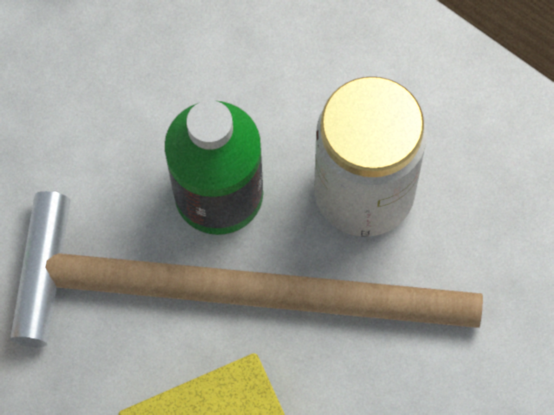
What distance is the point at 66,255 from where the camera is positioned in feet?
3.659

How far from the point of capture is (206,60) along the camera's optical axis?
119.1 centimetres

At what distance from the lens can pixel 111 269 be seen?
1.107m

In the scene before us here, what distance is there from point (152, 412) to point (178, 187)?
157mm

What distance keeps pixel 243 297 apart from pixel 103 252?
11.4cm

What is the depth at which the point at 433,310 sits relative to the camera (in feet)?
3.593

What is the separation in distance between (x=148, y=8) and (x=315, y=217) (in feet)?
0.711

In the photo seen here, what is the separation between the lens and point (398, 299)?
43.16 inches

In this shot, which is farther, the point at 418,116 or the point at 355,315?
the point at 355,315

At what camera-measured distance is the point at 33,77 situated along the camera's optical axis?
3.897ft

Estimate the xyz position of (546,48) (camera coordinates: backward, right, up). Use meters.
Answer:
(-1.578, 0.275, 0.162)

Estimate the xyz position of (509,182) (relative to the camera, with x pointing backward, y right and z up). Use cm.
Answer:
(-115.3, 17.3, 1.8)

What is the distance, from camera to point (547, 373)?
110.3 cm

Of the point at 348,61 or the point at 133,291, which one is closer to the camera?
the point at 133,291

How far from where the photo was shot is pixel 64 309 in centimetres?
112.3

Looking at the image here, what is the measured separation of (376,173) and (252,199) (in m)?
0.119
